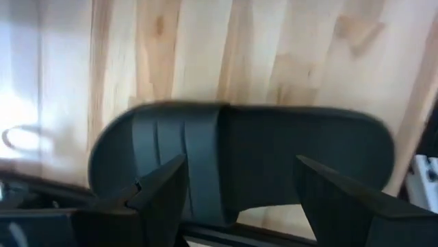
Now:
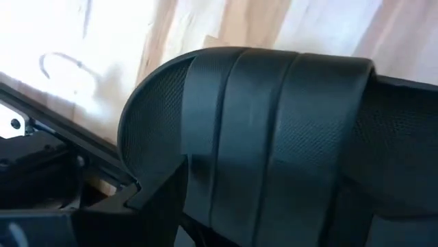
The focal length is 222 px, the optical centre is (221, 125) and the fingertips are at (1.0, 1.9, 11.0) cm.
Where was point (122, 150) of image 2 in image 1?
[93, 186]
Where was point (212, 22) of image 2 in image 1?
[130, 87]
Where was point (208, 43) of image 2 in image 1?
[132, 101]
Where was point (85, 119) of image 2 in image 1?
[53, 173]
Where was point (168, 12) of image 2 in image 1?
[99, 83]
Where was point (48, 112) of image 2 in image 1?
[19, 176]
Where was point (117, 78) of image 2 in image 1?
[71, 135]
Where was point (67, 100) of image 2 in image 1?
[33, 162]
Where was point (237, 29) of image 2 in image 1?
[147, 89]
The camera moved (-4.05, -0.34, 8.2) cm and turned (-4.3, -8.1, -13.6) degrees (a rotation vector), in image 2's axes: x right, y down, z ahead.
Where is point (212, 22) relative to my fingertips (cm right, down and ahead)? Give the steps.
In image 1: (130, 87)
Lens distortion: small
With the camera's turn undone = (130, 87) rotated by (4.3, 8.1, 13.6) degrees = (176, 55)
Parallax in x = 176 − 212 = -36 px
Pixels from centre = 176 − 221 = -45 px
Depth = (focal length × move right − pixels from centre × move ahead) ÷ parallax = (222 × (-4.05) − (-45) × 8.2) ÷ (-36) = (-899.1 − (-369)) ÷ (-36) = -530.1 ÷ (-36) = 14.7 cm
Right of the camera = (x − centre x) × depth ÷ focal length = (212 − 221) × 14.7 ÷ 222 = -0.6 cm
Down from the camera = (y − centre y) × depth ÷ focal length = (22 − 125) × 14.7 ÷ 222 = -6.8 cm
Offset = (right, down, depth) − fingertips = (-0.6, -6.8, 14.7) − (1.0, 1.9, 11.0) = (-1.6, -8.7, 3.7) cm
Between the fingers? no
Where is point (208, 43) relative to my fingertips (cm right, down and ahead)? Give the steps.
In image 1: (132, 101)
Lens distortion: small
With the camera's turn undone = (132, 101) rotated by (4.3, 8.1, 13.6) degrees = (175, 69)
Parallax in x = 175 − 208 = -33 px
Pixels from centre = 175 − 221 = -46 px
Depth = (focal length × move right − pixels from centre × move ahead) ÷ parallax = (222 × (-4.05) − (-46) × 8.2) ÷ (-33) = (-899.1 − (-377.2)) ÷ (-33) = -521.9 ÷ (-33) = 15.8 cm
Right of the camera = (x − centre x) × depth ÷ focal length = (208 − 221) × 15.8 ÷ 222 = -0.9 cm
Down from the camera = (y − centre y) × depth ÷ focal length = (43 − 125) × 15.8 ÷ 222 = -5.8 cm
Offset = (right, down, depth) − fingertips = (-0.9, -5.8, 15.8) − (1.0, 1.9, 11.0) = (-1.9, -7.7, 4.8) cm
Between the fingers? no
